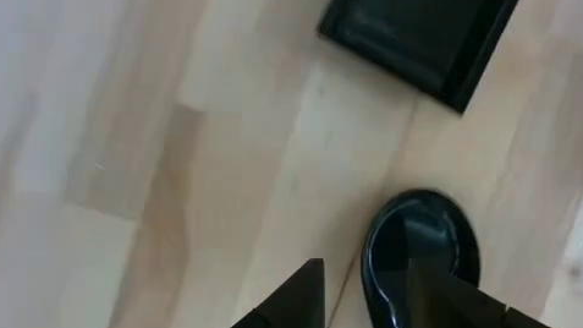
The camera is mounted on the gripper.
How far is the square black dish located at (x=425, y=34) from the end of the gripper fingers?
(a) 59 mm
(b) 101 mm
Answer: (b)
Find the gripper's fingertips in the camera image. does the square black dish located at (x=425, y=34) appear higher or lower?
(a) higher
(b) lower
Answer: (a)
